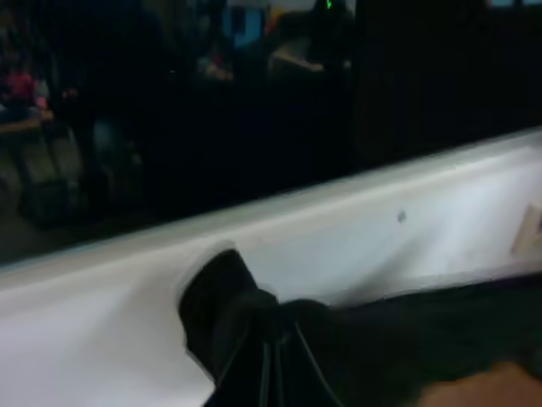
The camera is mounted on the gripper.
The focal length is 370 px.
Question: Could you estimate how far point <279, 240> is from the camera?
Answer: The camera is 50.6 cm from point <279, 240>.

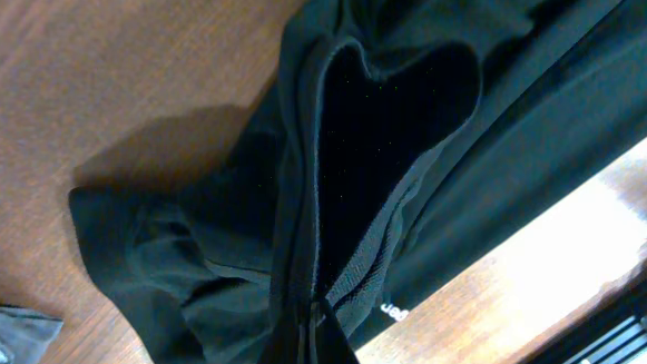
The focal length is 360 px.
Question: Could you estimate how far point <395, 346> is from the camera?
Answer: The camera is 33.7 cm from point <395, 346>.

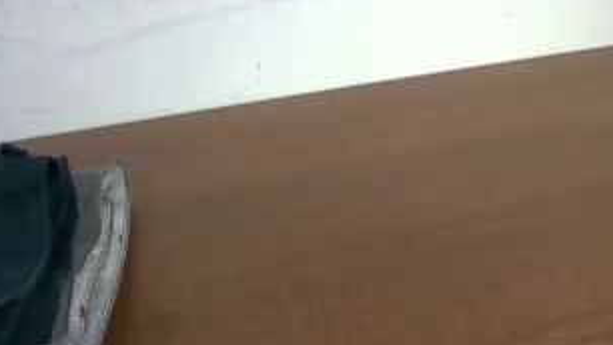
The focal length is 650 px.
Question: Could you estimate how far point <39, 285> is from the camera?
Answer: The camera is 34.3 cm from point <39, 285>.

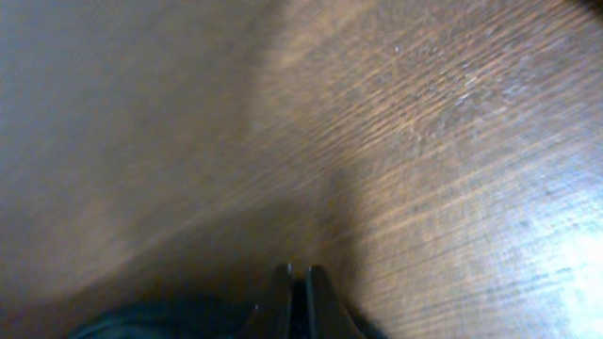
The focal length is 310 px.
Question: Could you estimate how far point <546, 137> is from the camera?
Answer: The camera is 7.9 cm from point <546, 137>.

